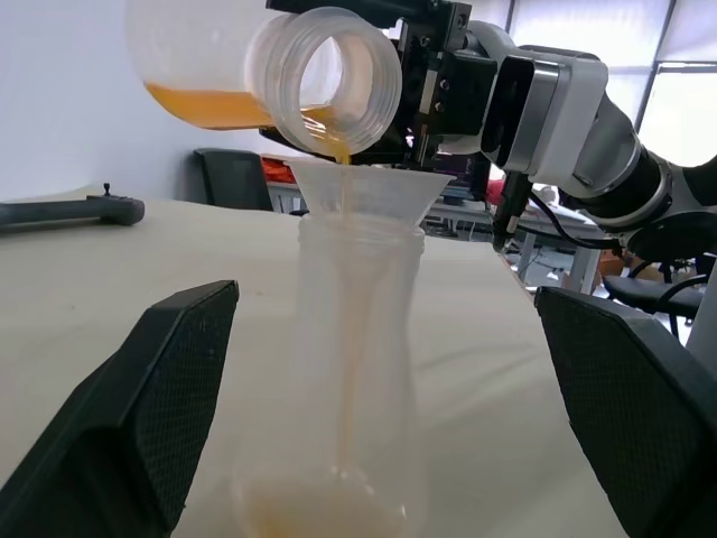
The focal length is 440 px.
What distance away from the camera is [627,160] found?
0.26 m

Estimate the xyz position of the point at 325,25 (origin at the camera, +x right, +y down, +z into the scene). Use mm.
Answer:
(-11, -83, 150)

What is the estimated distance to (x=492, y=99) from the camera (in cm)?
18.0

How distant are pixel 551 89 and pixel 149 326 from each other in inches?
6.25

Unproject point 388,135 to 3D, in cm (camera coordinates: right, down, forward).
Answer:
(1.3, -5.8, 19.2)

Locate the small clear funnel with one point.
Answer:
(363,191)

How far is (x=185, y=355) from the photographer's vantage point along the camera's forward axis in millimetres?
69

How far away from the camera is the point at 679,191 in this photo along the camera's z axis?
11.99 inches

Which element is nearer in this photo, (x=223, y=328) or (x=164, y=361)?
(x=164, y=361)

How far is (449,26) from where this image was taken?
0.570 feet

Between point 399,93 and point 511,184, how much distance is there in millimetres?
68

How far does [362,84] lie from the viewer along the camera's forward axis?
17.1cm

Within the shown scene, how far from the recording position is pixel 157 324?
72 millimetres

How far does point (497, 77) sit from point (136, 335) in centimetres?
16.4

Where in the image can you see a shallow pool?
(325, 511)

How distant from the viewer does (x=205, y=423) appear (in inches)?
3.15

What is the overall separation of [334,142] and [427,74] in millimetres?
49

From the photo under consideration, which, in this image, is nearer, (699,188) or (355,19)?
(355,19)

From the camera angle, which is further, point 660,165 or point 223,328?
point 660,165
